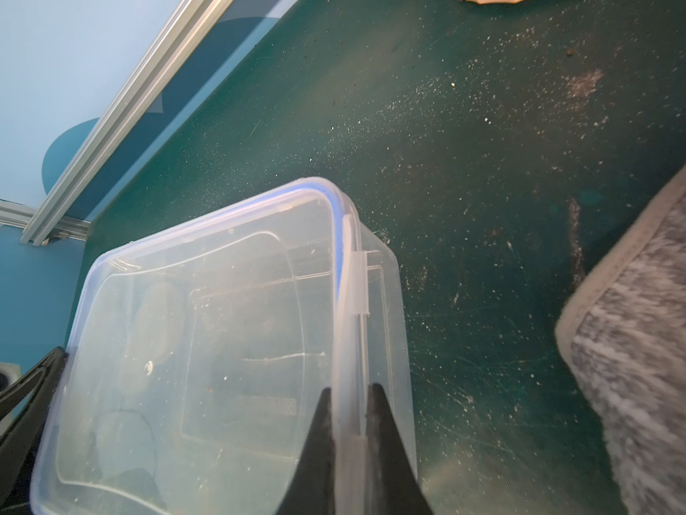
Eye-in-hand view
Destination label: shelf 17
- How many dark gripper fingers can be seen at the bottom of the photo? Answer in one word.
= Two
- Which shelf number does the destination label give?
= Shelf 17
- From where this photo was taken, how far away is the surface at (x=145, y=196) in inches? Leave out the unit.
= 18.4
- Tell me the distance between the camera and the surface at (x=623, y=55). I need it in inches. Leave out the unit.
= 5.4
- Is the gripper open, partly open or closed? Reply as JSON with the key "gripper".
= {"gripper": "partly open"}
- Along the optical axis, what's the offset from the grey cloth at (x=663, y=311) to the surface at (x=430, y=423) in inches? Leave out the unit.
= 2.3
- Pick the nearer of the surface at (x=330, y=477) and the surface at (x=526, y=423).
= surface at (x=330, y=477)
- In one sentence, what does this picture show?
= A clear plastic container with a blue line around its rim is on a worn dark green surface, with a fuzzy grey item at the right and blue panels behind.
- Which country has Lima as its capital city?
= Peru
